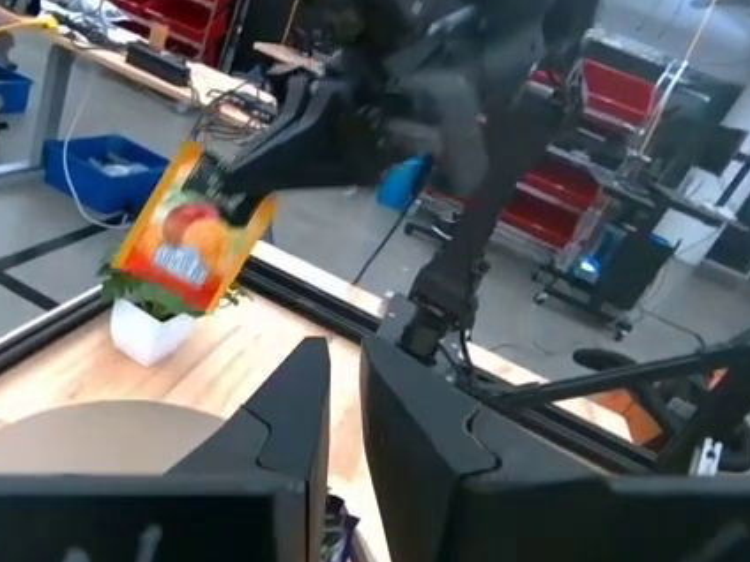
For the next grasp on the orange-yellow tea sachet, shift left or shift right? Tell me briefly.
left
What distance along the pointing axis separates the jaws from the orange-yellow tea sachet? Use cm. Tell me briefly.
21.8 centimetres ahead.
